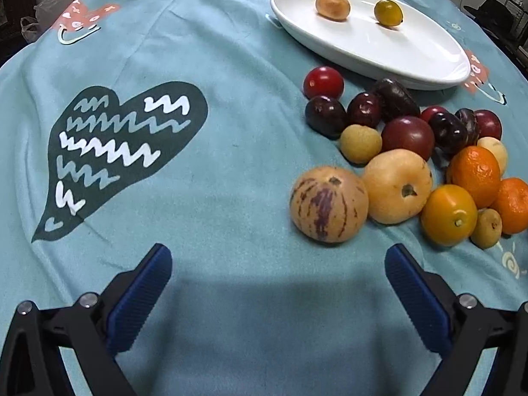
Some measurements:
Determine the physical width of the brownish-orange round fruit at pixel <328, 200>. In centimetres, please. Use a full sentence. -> The width of the brownish-orange round fruit at pixel <328, 200> is 3.9 cm.
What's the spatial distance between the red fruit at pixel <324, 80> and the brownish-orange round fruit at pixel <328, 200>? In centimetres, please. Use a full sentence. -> The distance separating the red fruit at pixel <324, 80> and the brownish-orange round fruit at pixel <328, 200> is roughly 10.6 cm.
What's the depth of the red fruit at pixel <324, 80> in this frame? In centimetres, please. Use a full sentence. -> From where the picture was taken, the red fruit at pixel <324, 80> is about 18.7 cm away.
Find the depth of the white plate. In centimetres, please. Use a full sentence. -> From where the picture was taken, the white plate is about 27.9 cm away.
